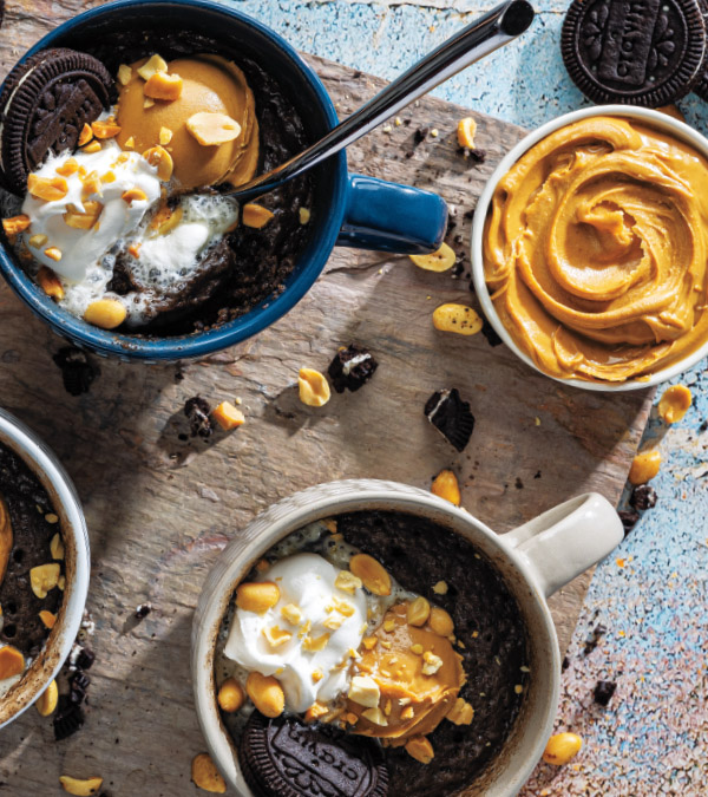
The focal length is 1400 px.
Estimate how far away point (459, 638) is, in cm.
46.4
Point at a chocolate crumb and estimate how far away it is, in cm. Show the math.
Position in the image: (76, 370)
Edges: (64, 346), (86, 392)
Size in pixels = √((86 − 64)² + (392 − 346)²) = 51 px
Physical size ≈ 1.7 cm
Distance from the camera = focal length × physical size ÷ size in pixels = 1400 × 1.7 ÷ 51 = 46.7 cm
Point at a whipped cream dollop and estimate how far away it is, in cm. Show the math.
Position in the image: (307, 632)
Edges: (286, 706), (321, 556)
Size in pixels = √((321 − 286)² + (706 − 556)²) = 154 px
Physical size ≈ 4.8 cm
Distance from the camera = focal length × physical size ÷ size in pixels = 1400 × 4.8 ÷ 154 = 43.6 cm
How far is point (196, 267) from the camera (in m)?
0.414
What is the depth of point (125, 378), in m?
0.466
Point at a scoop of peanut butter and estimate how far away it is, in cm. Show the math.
Position in the image: (175, 116)
Edges: (122, 87), (257, 151)
Size in pixels = √((257 − 122)² + (151 − 87)²) = 149 px
Physical size ≈ 4.4 cm
Distance from the camera = focal length × physical size ÷ size in pixels = 1400 × 4.4 ÷ 149 = 41.3 cm
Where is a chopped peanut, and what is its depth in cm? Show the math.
Position in the image: (212, 128)
Edges: (187, 124), (240, 132)
Size in pixels = √((240 − 187)² + (132 − 124)²) = 54 px
Physical size ≈ 1.6 cm
Distance from the camera = focal length × physical size ÷ size in pixels = 1400 × 1.6 ÷ 54 = 41.5 cm
